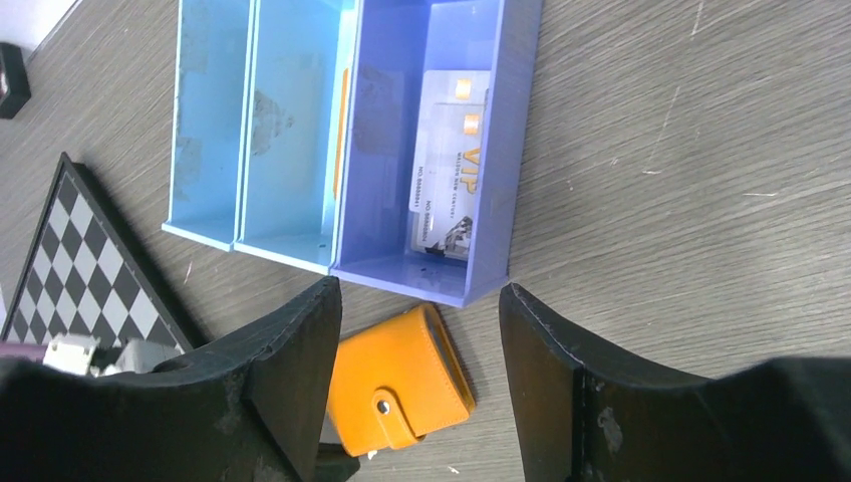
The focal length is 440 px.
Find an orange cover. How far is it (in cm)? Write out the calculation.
Position in the image: (399, 397)
Endpoints: (368, 330), (418, 439)
Size in pixels = √((418 − 368)² + (439 − 330)²) = 120 px
Real size ≈ 7.6 cm
Distance = focal length × real size / size in pixels = 440 × 7.6 / 120 = 27.9 cm
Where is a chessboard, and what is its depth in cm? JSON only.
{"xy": [92, 291], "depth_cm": 45.2}
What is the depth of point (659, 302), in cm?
22.3
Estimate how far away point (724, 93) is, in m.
0.206
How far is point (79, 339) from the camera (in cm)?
21.8
